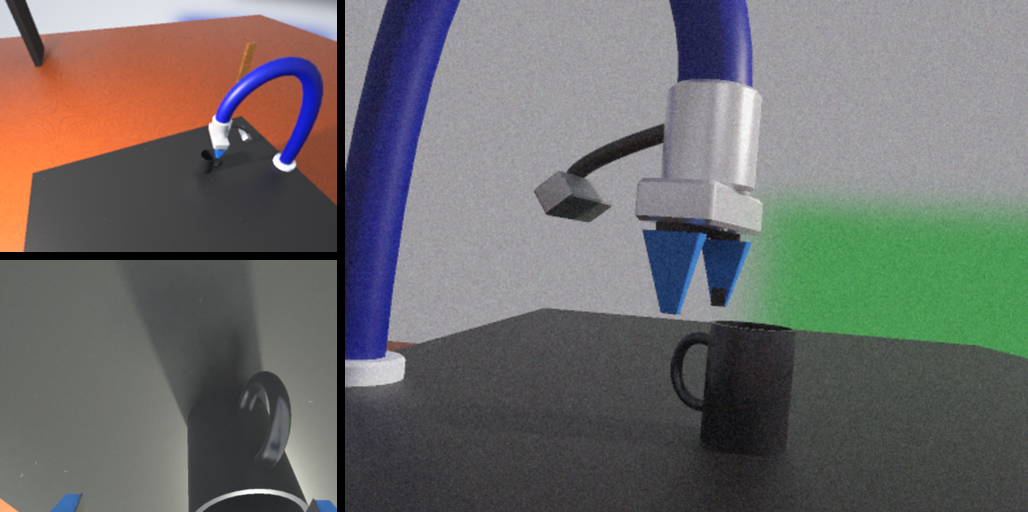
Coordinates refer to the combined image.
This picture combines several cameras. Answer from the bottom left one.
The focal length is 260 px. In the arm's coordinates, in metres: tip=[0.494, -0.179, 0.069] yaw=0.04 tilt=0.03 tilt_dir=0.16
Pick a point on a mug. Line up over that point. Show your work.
Mug: pixel (240, 470)
Spot straight below the gripper: (192, 385)
Error right in the image ≈ 0.023 m
Error up in the image ≈ -0.004 m
Image right, in the arm's axes = (cos(yaw), sin(yaw)) = (cos(0.04), sin(0.04)) = (0.999, 0.040)
Image up, in the arm's axes = (-sin(yaw), cos(yaw)) = (-0.040, 0.999)
Move = error right * image right + error up * image up = 0.023 * (0.999, 0.040) + (-0.004) * (-0.040, 0.999) = (0.023, -0.003) m
Goal = tip + move = (0.494, -0.179) + (0.023, -0.003) = (0.517, -0.182) m
Distance to move = sqrt(0.023^2 + (-0.003)^2) = 0.023 m
Lined up before the move (within 0.02 m)? 0.023 >= 0.02, so no
